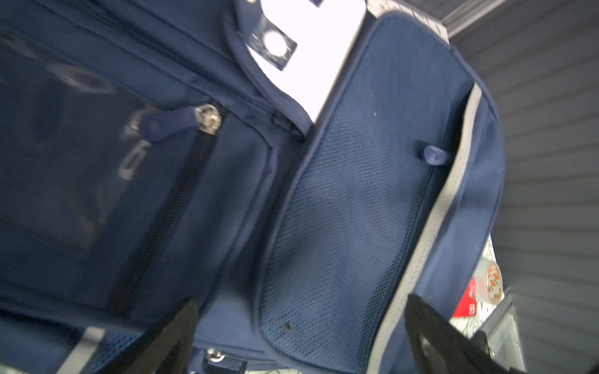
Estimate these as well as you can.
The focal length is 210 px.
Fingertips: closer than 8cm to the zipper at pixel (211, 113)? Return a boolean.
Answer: False
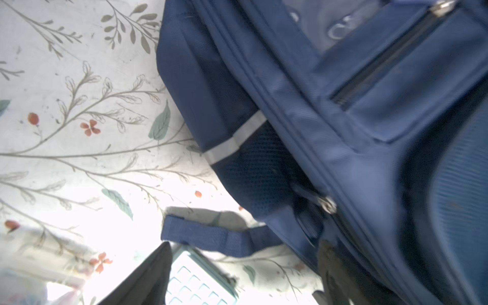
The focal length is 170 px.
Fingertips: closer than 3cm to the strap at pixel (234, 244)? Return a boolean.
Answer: False
